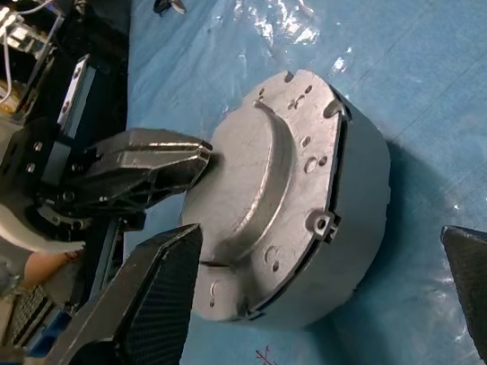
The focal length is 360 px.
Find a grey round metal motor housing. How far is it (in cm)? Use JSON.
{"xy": [288, 203], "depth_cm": 10.3}
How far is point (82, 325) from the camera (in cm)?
5.8
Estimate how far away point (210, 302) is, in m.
0.115
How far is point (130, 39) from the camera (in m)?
0.514
